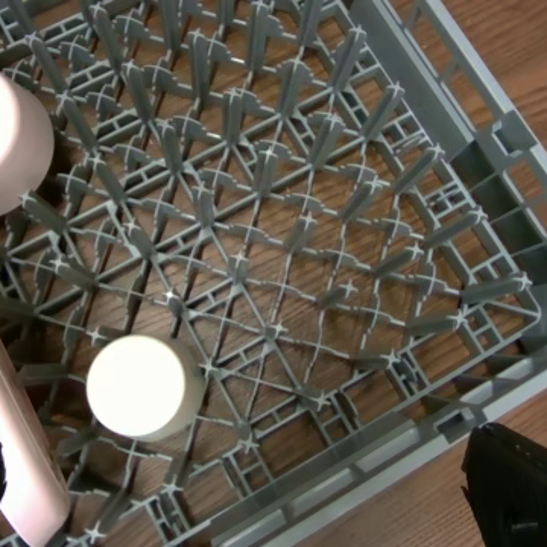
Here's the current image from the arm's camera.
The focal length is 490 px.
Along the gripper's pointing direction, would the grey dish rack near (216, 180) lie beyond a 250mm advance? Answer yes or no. yes
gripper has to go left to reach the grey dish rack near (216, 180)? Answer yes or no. yes
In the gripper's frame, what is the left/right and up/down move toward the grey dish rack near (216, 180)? left 17mm, down 29mm
